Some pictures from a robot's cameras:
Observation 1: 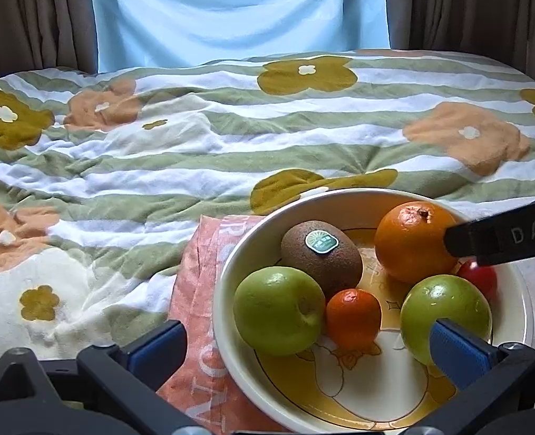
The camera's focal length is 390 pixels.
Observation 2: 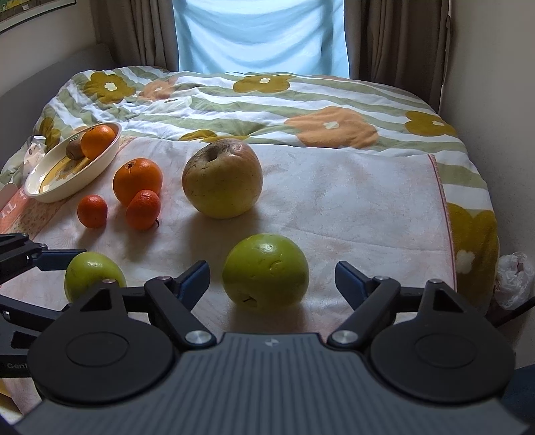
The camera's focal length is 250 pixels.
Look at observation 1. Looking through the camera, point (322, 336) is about 23.8 centimetres away.
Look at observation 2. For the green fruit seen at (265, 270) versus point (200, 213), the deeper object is point (200, 213).
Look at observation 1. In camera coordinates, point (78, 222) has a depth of 69.9 centimetres.
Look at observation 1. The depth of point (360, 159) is 74.1 centimetres.
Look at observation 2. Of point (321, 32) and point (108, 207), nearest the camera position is point (108, 207).
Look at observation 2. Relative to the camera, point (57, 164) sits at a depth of 33.3 centimetres.
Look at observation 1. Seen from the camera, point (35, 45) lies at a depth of 115.6 centimetres.
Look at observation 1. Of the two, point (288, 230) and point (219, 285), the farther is point (288, 230).
